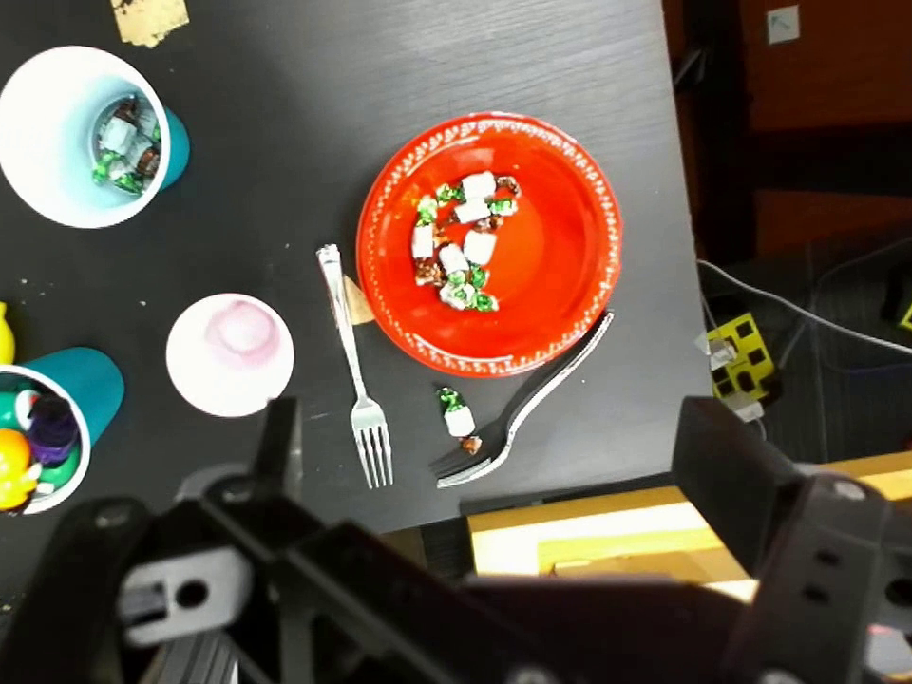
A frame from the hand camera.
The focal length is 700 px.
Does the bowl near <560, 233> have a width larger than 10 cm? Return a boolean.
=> true
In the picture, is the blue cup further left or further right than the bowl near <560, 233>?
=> left
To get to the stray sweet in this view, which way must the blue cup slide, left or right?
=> right
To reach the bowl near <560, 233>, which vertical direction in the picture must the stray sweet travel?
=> up
